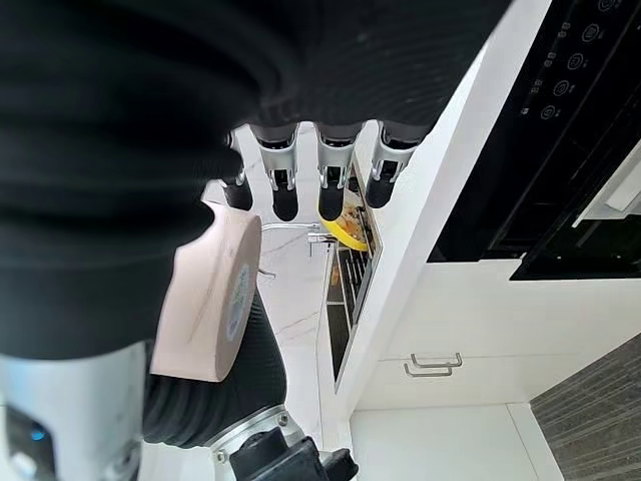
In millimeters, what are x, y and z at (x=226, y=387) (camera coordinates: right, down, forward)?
(-40, 68, 164)

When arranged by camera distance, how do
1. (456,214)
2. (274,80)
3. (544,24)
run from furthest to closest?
(456,214) → (544,24) → (274,80)

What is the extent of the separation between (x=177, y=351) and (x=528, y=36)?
37.1cm

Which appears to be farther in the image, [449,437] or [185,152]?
[449,437]

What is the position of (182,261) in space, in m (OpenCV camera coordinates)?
(-0.051, 0.002, 0.133)

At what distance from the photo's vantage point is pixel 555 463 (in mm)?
1025

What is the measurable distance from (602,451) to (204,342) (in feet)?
4.250

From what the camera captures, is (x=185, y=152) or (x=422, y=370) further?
(x=422, y=370)

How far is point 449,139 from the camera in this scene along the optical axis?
1.151ft

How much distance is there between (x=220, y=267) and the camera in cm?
13.2

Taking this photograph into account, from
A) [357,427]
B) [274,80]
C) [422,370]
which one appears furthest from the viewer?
[357,427]

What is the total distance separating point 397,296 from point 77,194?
21.24 inches

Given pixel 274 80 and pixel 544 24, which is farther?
pixel 544 24

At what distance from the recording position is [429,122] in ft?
0.270

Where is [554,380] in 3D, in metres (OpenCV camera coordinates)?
(0.812, 0.401, 1.022)

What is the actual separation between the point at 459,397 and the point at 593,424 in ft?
1.223

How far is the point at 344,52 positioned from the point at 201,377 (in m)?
0.137

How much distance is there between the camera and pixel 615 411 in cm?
86.3

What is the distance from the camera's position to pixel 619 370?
2.813 ft

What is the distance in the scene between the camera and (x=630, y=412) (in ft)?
2.689

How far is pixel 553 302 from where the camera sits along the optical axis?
2.037ft

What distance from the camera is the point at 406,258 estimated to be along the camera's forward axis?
48.1 centimetres
